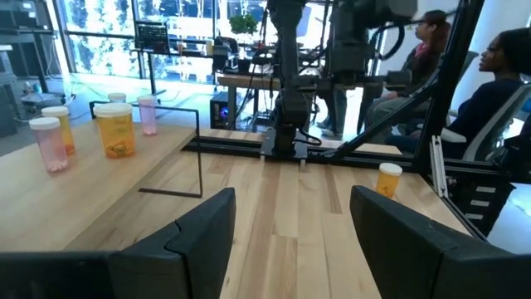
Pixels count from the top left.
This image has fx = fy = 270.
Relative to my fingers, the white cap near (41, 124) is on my left.
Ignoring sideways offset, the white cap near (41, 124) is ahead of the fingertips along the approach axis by 7.5 in.
